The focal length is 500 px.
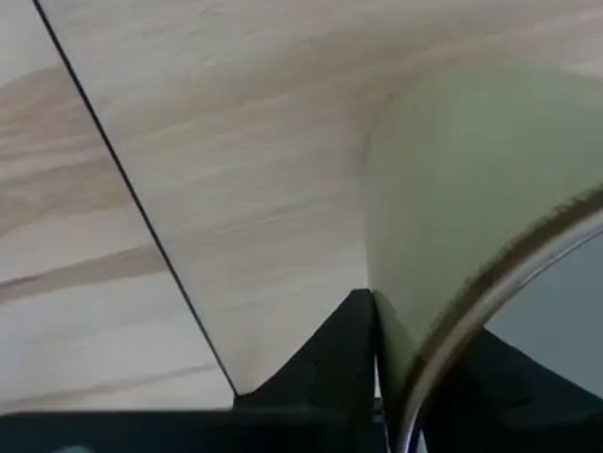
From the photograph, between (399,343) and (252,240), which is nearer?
(399,343)

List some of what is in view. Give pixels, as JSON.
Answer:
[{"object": "white mug", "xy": [583, 235]}]

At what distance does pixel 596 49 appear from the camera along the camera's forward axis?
0.205 metres

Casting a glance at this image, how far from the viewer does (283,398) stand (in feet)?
0.200

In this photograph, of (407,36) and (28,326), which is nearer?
(407,36)

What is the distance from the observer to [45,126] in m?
0.214

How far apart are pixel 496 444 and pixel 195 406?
0.275 metres

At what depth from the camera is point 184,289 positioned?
25.9 cm

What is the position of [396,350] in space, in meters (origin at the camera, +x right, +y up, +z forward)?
(0.016, -0.020, 0.080)

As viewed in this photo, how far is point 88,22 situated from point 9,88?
0.142 feet

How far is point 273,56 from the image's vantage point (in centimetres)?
20.2

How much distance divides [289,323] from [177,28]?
15.7 cm

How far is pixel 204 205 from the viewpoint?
23.5 centimetres

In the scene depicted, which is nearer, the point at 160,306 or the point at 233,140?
the point at 233,140

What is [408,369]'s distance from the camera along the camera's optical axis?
73mm

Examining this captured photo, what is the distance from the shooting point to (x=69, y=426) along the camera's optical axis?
3.6cm

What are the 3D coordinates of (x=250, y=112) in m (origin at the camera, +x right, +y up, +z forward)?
(-0.021, 0.048, 0.213)

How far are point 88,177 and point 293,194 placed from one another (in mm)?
91
